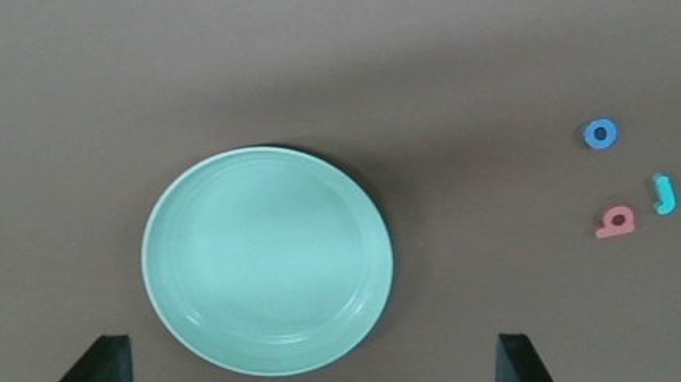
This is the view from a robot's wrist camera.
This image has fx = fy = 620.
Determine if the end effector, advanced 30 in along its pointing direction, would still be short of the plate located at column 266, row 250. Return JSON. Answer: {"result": false}
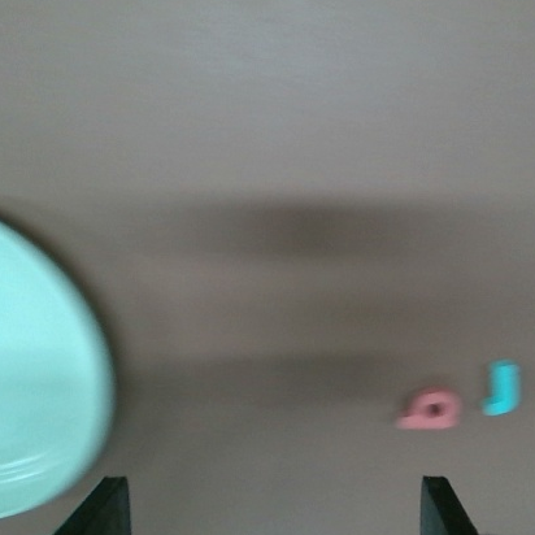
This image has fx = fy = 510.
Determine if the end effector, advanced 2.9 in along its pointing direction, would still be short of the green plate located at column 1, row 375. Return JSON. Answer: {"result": true}
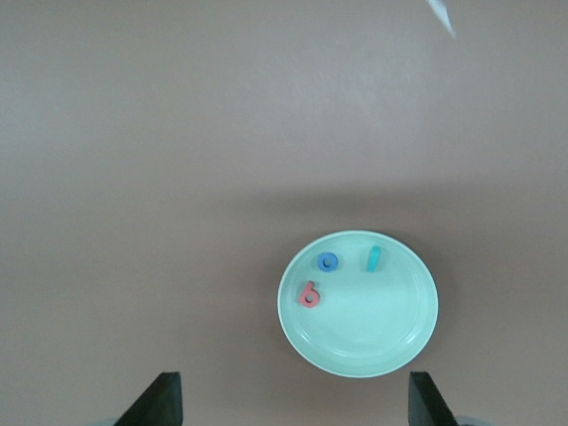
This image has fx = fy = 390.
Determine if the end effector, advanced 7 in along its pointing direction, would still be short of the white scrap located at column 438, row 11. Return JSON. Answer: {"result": true}
